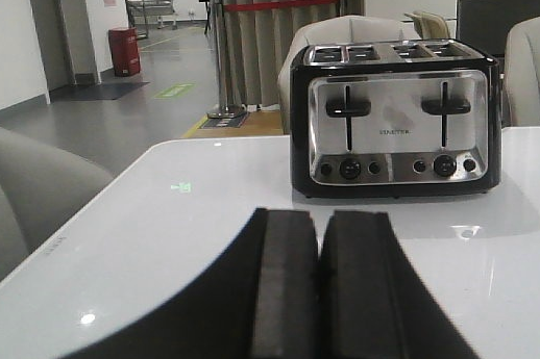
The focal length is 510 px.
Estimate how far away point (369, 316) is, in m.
0.079
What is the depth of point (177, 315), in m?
0.074
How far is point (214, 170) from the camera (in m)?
0.789
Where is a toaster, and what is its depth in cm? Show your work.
Location: (396, 118)
Edges: (291, 120), (499, 116)
Apparent size = √((499 - 291)² + (120 - 116)²) = 208 px
Real size ≈ 25.3 cm
Distance from the camera = focal length · real size / apparent size = 510 · 25.3 / 208 = 62.0 cm
